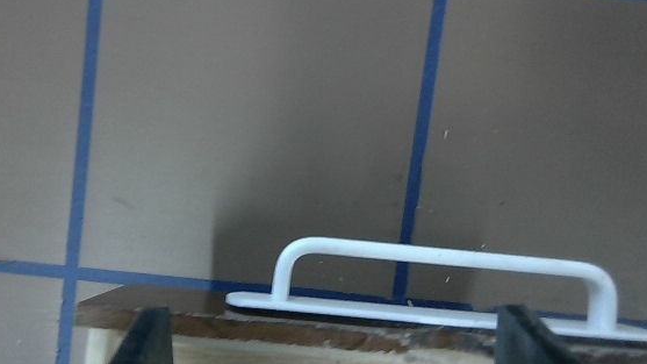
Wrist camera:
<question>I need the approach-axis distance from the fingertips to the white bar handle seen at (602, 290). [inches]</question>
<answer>4.0 inches</answer>
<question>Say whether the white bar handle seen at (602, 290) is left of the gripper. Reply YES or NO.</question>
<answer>NO</answer>
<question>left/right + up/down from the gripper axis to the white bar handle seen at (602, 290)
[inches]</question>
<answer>5.3 inches right; 1.4 inches down</answer>
